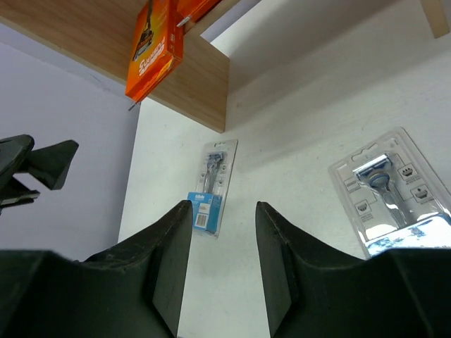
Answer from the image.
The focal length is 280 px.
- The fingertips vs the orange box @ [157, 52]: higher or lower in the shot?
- lower
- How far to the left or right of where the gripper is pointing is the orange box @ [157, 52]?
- 7.7cm to the left
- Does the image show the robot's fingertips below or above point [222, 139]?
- below
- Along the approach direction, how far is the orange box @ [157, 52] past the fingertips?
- ~23.8cm
